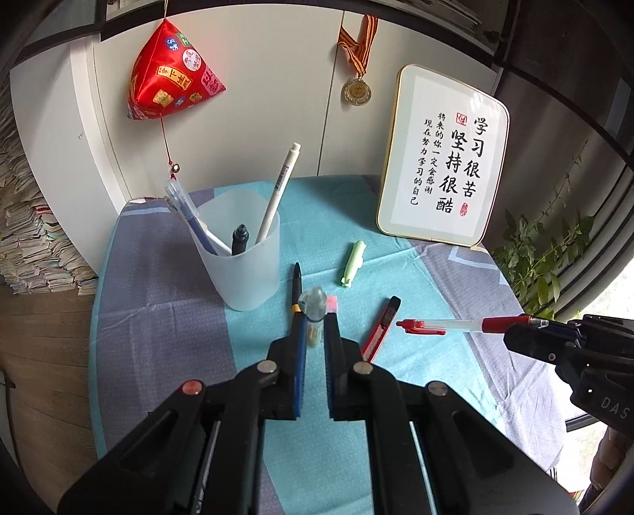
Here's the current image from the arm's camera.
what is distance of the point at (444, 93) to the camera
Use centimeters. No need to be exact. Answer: Around 23 centimeters
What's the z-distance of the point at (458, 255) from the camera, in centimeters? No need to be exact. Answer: Around 33 centimeters
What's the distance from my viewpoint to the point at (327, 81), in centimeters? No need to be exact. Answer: Around 43 centimeters
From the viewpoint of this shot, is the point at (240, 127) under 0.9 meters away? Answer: Yep
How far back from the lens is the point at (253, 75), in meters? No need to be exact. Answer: Around 0.37 meters
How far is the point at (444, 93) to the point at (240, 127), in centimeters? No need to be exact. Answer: Around 42 centimeters
